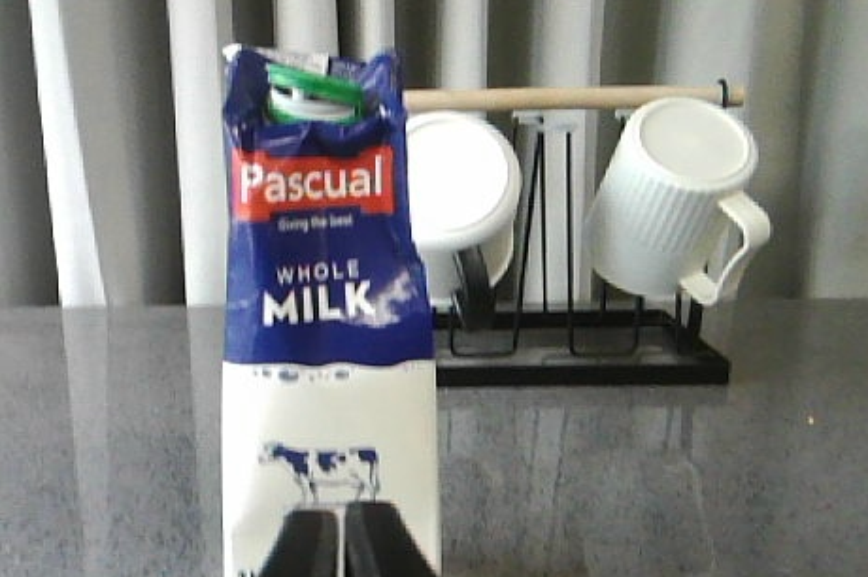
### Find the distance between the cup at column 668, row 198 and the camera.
Around 52.1 centimetres.

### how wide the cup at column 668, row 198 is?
Around 9.5 centimetres.

